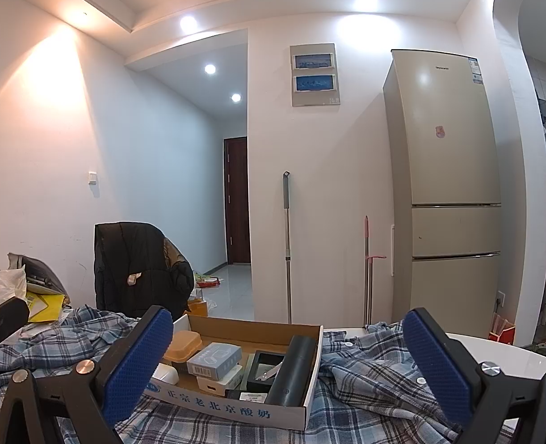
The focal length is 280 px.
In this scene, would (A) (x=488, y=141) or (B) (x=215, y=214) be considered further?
(B) (x=215, y=214)

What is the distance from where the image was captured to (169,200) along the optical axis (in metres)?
3.06

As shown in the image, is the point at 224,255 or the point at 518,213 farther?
the point at 224,255

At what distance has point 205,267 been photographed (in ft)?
12.85

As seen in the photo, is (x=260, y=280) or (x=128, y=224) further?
(x=260, y=280)

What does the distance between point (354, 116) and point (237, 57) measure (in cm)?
146.5

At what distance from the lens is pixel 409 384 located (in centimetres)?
25.5

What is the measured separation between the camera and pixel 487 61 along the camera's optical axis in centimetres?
118.5

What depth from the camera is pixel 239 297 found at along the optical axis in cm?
295.1

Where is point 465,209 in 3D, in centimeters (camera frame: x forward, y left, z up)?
(108.9, -92.7, 6.5)

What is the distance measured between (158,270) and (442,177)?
1588mm

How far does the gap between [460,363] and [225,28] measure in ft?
8.05

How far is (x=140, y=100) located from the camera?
241.2 centimetres

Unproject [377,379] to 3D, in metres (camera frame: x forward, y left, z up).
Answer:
(0.288, -0.130, -0.198)

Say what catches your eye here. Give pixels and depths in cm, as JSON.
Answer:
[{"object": "orange container", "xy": [183, 346], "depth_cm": 32.9}, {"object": "grey-blue packet", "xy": [216, 358], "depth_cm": 31.0}, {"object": "dark cylinder", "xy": [294, 371], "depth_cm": 29.2}, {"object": "shallow cardboard box", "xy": [242, 407], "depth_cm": 23.7}, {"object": "black tray", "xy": [262, 371], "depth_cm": 31.2}]

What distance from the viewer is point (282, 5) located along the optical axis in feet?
5.23

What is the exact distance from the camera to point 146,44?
1.91 m

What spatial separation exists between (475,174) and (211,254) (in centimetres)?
371.4
